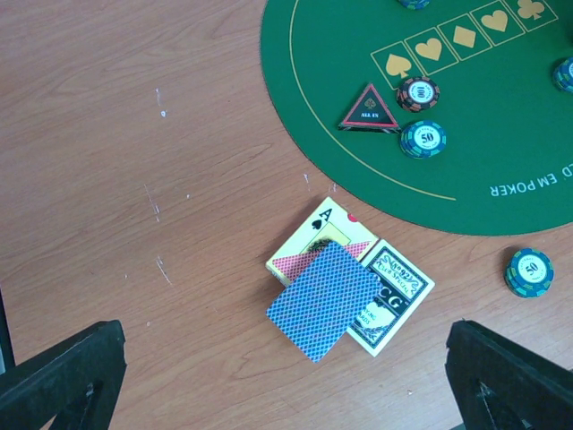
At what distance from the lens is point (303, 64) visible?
41.1cm

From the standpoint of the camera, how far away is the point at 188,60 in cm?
42.1

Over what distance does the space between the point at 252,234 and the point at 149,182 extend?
0.129 metres

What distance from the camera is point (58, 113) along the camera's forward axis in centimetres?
41.0

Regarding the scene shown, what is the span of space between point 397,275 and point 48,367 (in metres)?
0.304

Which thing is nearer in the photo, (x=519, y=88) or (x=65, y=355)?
(x=65, y=355)

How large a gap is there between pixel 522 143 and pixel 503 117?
0.035 m

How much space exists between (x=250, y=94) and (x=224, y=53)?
0.067m

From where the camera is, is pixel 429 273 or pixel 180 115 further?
pixel 180 115

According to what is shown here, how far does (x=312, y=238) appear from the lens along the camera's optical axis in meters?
0.340

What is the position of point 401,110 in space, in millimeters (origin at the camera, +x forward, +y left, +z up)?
(391, -133, 119)

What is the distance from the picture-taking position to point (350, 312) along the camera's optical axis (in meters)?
0.307

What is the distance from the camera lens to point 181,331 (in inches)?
13.50

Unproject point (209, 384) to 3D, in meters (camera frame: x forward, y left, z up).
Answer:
(0.329, 0.070, -0.159)

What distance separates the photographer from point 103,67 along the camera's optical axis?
424 mm

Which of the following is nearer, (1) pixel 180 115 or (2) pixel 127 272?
(2) pixel 127 272

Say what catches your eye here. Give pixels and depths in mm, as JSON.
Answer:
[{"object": "triangle marker", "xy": [369, 107], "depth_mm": 383}, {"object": "black-and-red chip", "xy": [418, 92], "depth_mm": 381}, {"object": "green chip", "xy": [423, 138], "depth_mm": 367}, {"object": "blue-backed card", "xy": [322, 300], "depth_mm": 310}]

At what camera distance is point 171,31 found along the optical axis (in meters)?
0.433
